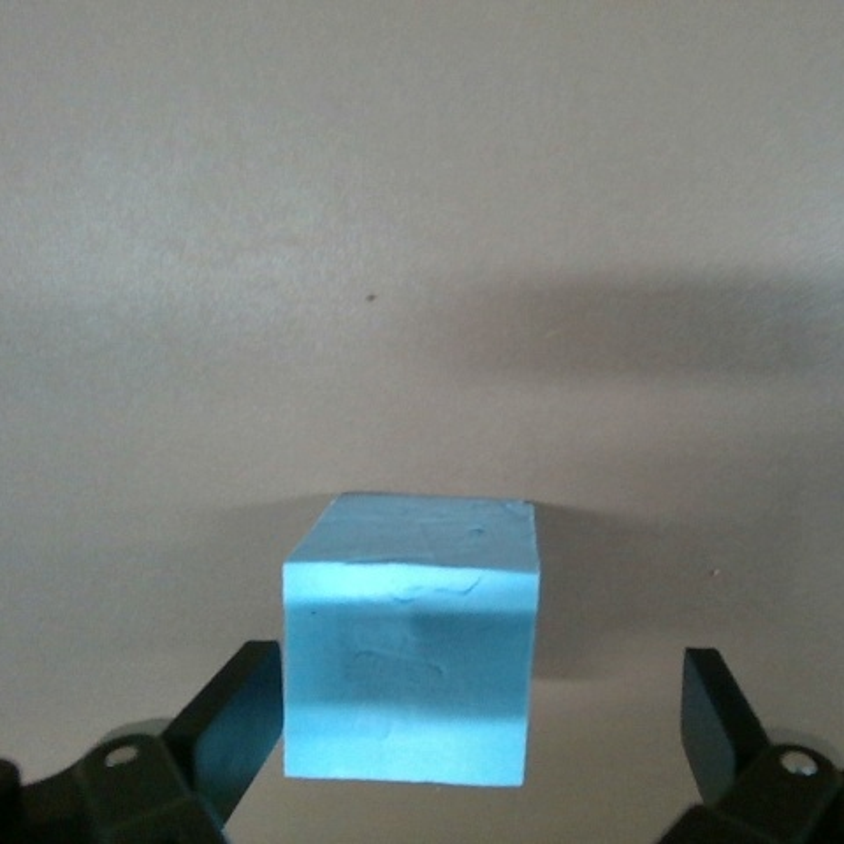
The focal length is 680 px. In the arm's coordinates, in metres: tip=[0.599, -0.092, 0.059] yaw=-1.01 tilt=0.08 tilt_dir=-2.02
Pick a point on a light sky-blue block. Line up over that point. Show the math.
Light sky-blue block: pixel (412, 642)
Going straight down, the gripper lands at: (483, 680)
Offset right in the picture ≈ -0.017 m
Offset up in the picture ≈ 0.011 m
Picture right, in the arm's axes = (cos(yaw), sin(yaw)) = (cos(-1.01), sin(-1.01)) = (0.532, -0.847)
Picture up, in the arm's axes = (-sin(yaw), cos(yaw)) = (0.847, 0.532)
Move = offset right · picture right + offset up · picture up = -0.017 · (0.532, -0.847) + 0.011 · (0.847, 0.532) = (0.000, 0.020) m
Goal = tip + move = (0.599, -0.092) + (0.000, 0.020) = (0.599, -0.072) m
Length of the move = √(0.000² + 0.020²) = 0.02000 m
Already lined up (within 0.02 m)? 0.02000 ≥ 0.02, so no
